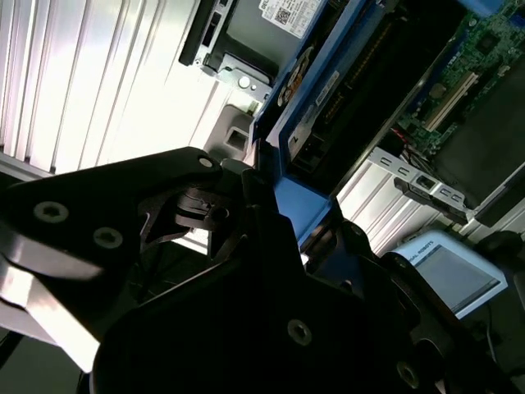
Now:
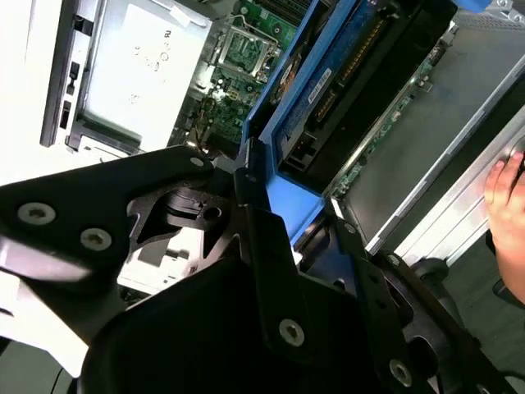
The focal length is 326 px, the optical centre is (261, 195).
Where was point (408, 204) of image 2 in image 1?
out of view
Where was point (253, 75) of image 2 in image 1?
hidden
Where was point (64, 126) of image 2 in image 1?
[207, 44]
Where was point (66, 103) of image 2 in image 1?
[215, 15]
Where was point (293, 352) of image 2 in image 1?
on the gripper
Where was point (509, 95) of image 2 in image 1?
out of view
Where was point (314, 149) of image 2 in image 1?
moved
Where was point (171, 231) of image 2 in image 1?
on the gripper
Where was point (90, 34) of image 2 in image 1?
out of view
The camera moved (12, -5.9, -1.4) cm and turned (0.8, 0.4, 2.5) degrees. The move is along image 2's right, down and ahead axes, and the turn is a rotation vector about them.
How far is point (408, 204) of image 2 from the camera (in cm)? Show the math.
In image 1: out of view, so can't triangulate
Depth ≈ 32.1 cm
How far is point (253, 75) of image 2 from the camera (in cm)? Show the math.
In image 1: hidden, so can't triangulate
Depth ≈ 39.8 cm
